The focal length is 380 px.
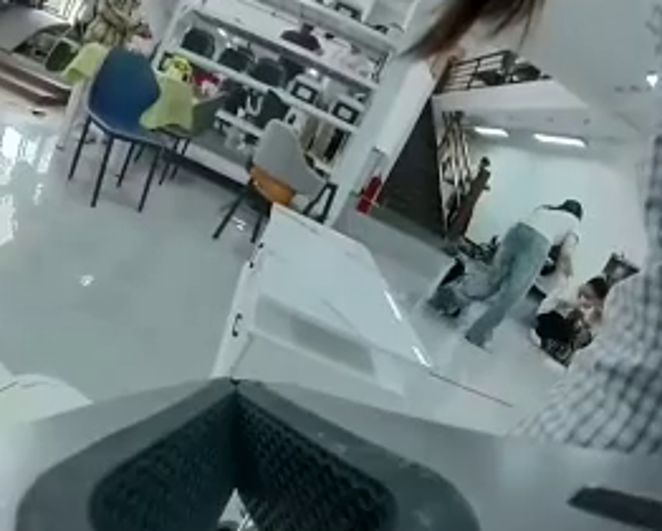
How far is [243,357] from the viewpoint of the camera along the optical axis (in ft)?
3.299

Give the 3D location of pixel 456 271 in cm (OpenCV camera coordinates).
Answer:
(107.8, 6.6, 337.8)

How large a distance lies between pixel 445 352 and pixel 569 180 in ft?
14.730

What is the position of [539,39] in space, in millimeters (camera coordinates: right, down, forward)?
(2283, -2204, 3481)

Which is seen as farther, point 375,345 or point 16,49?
point 16,49

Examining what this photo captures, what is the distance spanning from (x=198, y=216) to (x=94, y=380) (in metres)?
1.590

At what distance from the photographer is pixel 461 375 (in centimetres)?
240.9

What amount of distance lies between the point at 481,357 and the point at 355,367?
212.8cm

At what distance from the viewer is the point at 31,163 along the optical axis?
1.635 meters

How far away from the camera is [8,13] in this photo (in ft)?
9.634

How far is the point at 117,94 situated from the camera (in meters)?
1.705

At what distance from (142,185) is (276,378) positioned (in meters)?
1.831

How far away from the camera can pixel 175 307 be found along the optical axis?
4.480ft

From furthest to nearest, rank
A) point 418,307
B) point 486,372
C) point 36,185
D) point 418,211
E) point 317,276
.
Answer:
point 418,211
point 418,307
point 486,372
point 36,185
point 317,276

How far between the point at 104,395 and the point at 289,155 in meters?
1.346

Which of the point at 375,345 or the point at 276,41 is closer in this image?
the point at 375,345

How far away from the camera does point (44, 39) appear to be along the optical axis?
10.344 ft

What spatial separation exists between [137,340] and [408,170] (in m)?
5.128

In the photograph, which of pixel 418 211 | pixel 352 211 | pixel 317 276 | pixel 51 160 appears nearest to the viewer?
pixel 317 276

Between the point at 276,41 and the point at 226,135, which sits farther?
the point at 226,135

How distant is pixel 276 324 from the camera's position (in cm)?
103.2

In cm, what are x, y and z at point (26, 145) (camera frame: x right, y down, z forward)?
(-186.5, -71.4, 178.1)

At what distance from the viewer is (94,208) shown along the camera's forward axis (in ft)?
5.386
